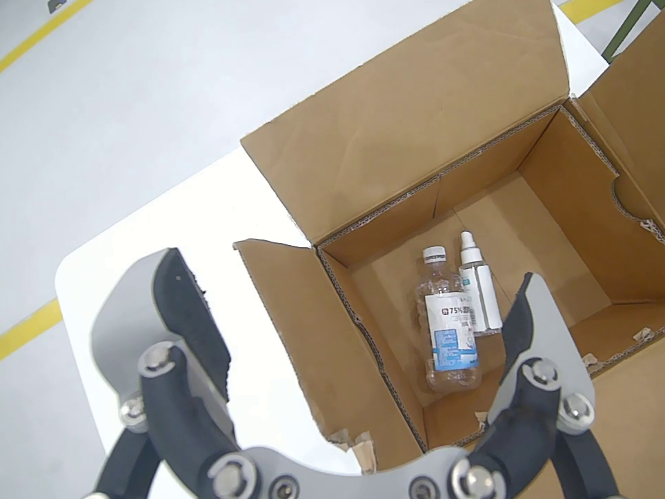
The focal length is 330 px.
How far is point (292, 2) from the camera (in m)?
1.35
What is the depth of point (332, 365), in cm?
24.3
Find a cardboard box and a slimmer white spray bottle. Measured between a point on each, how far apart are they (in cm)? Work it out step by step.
Cardboard box: pixel (652, 194), depth: about 28.7 cm
Slimmer white spray bottle: pixel (474, 270), depth: about 42.9 cm
Offset in the image plane: about 13.8 cm
Depth offset = 42.9 - 28.7 = 14.2 cm
Distance = sqrt(offset in the image plane^2 + depth offset^2) = sqrt(13.8^2 + 14.2^2) = 19.8 cm
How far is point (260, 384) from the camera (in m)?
0.49
